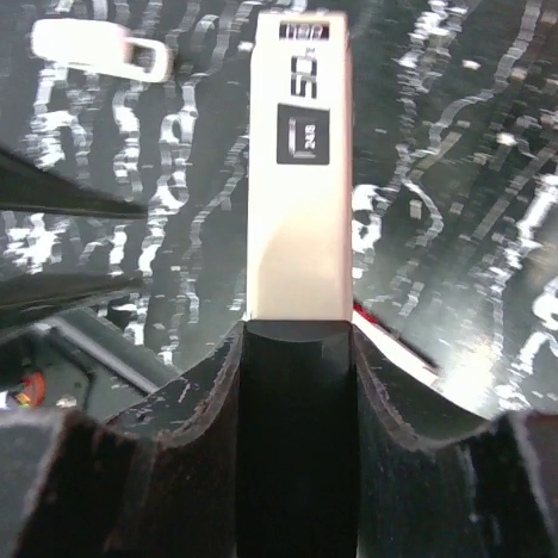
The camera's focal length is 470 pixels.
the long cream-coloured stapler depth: 0.137 m.
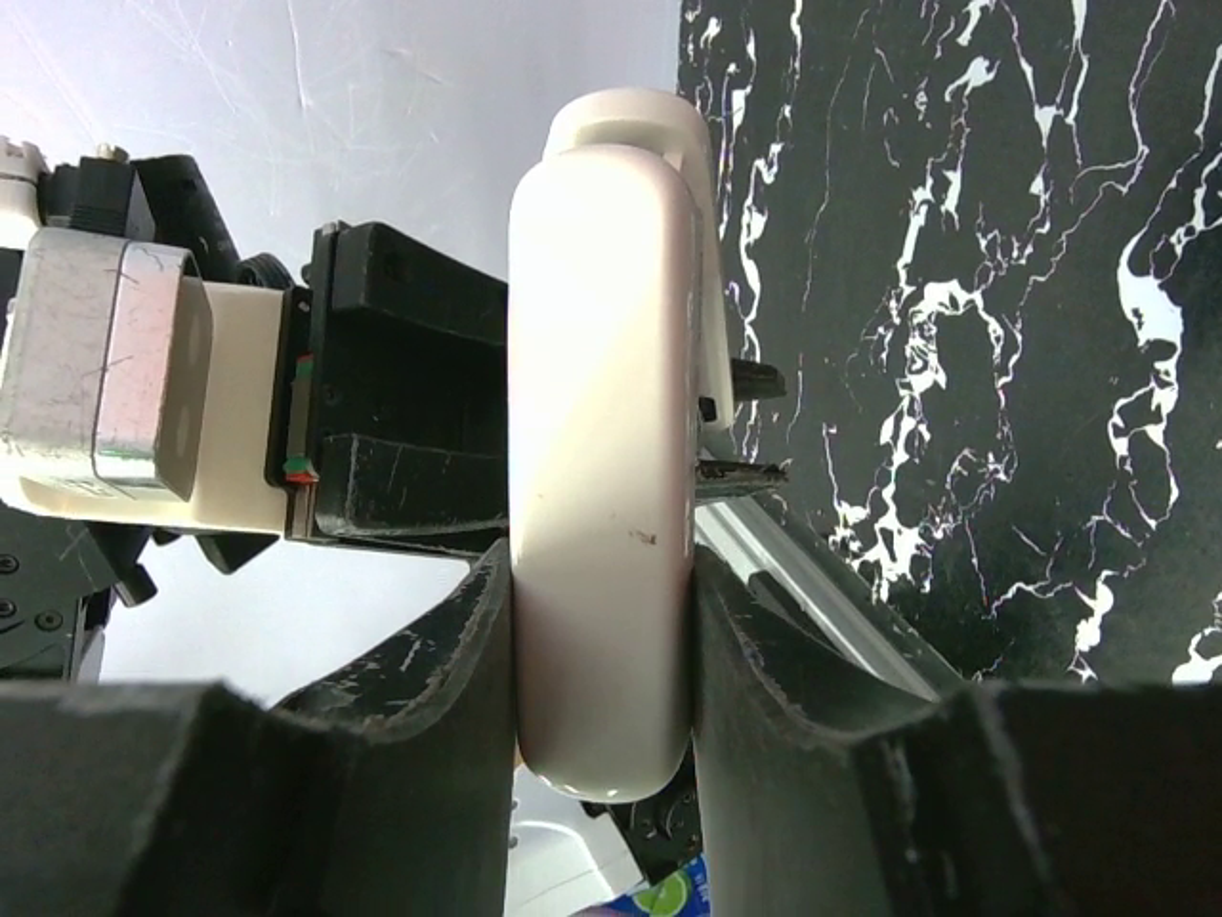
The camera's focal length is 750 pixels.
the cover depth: 0.112 m.
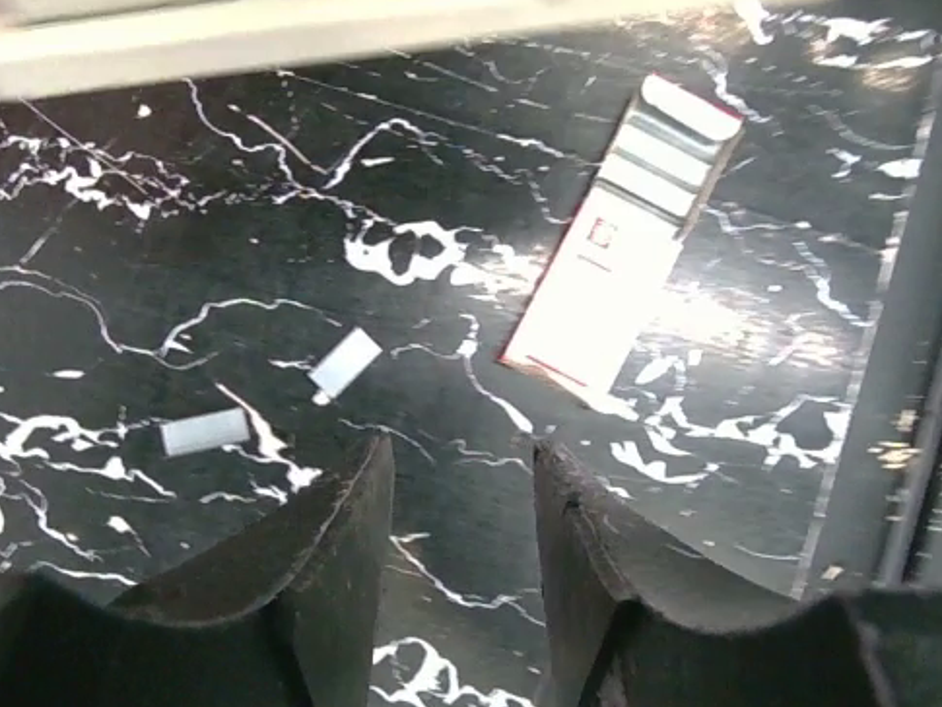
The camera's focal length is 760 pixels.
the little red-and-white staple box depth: 0.275 m.
